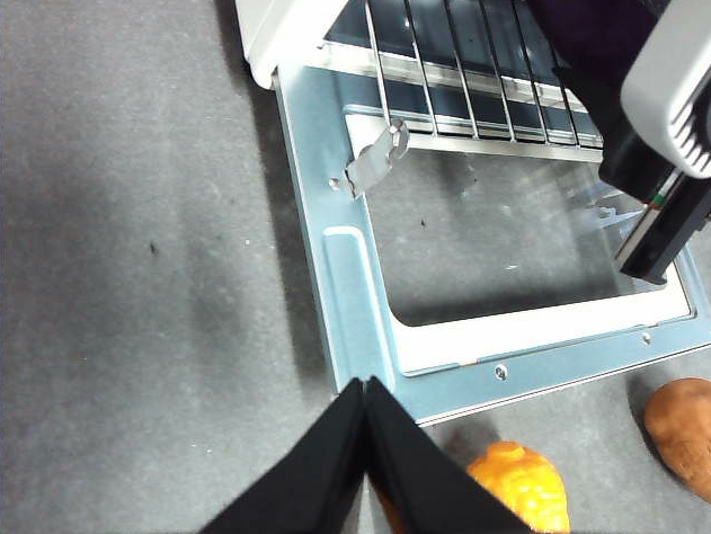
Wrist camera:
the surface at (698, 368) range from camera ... 394 mm
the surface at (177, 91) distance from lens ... 245 mm
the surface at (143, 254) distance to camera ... 216 mm
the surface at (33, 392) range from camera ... 184 mm
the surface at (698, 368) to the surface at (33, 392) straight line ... 435 mm
